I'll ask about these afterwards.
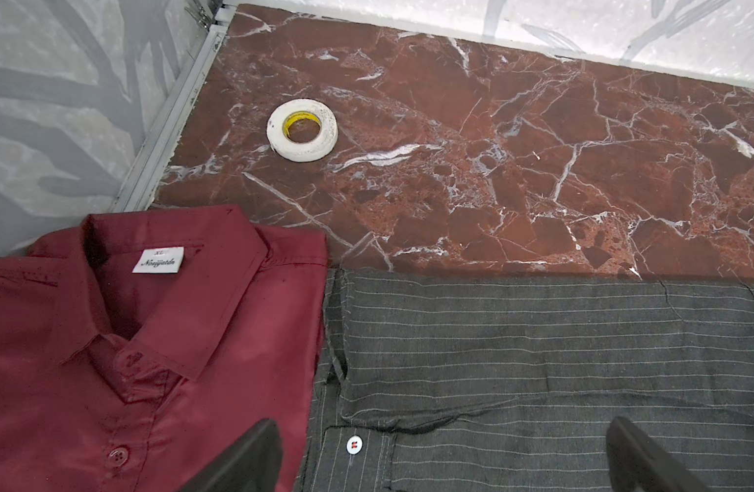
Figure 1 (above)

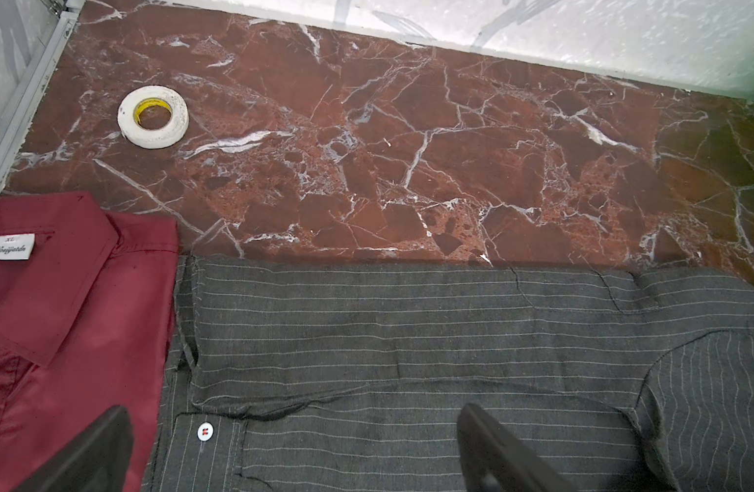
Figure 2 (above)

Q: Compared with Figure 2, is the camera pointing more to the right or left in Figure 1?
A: Left
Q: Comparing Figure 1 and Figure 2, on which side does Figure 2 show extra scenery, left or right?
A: Right
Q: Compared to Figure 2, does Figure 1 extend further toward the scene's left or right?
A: Left
